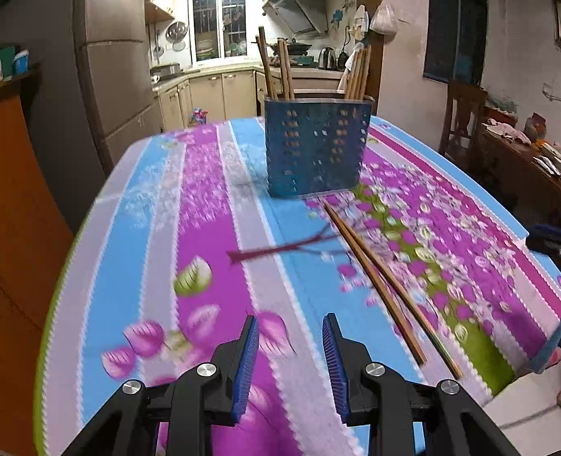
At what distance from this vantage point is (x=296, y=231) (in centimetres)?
31.0

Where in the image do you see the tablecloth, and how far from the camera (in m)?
(216, 238), 0.304 m

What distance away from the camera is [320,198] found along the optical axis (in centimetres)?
36.6

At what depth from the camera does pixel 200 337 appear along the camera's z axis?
0.671 feet

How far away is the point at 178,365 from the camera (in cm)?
18.3

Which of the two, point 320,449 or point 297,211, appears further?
point 297,211

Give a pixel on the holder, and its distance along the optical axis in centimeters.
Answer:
(317,151), 32.3 centimeters

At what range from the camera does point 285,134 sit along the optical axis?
304 millimetres

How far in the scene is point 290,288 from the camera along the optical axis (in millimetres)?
246

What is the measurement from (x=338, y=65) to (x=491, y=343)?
2126 millimetres

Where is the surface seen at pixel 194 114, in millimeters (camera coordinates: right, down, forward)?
(-980, -1312, 2590)

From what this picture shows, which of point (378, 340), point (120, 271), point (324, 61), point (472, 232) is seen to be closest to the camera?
point (378, 340)

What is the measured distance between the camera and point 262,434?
0.461 ft

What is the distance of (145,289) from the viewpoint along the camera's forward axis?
245mm

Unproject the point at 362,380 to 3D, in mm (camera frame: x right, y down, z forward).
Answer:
(26, 49, 68)

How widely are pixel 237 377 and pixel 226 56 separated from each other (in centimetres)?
383.8

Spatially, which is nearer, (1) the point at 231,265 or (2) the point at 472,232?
(1) the point at 231,265

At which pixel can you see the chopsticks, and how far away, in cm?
(382, 293), 23.5 cm

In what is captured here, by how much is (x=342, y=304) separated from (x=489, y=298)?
191 mm

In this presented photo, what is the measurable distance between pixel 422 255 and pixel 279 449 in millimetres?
259
